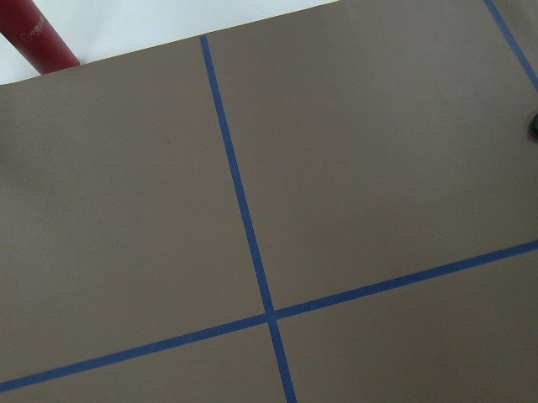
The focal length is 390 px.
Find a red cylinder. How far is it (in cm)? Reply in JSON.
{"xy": [37, 34], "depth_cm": 49.7}
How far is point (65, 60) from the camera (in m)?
0.552
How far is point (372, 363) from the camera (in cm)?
40.3
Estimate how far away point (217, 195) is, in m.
0.471
